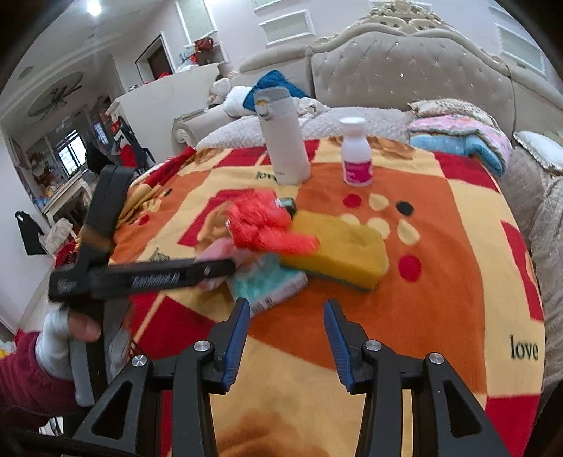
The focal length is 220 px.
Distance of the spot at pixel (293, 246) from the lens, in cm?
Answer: 17.2 cm.
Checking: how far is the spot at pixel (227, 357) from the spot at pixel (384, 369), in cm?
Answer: 6.0 cm.
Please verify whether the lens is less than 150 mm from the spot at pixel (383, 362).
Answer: Yes.
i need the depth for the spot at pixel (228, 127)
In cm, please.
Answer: 134.5 cm.
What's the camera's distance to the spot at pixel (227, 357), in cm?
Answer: 7.6 cm.
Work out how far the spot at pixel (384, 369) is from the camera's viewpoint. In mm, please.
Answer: 64 mm.
